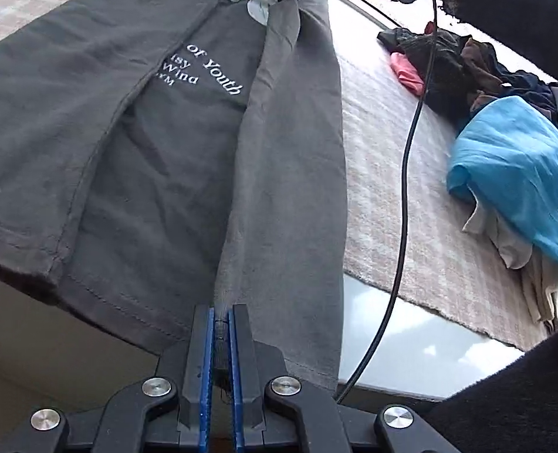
(1) Where in the image can you see a dark grey T-shirt?
Solution: column 87, row 128
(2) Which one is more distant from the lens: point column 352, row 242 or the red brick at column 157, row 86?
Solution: no red brick in this image
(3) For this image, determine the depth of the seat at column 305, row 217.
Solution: not visible
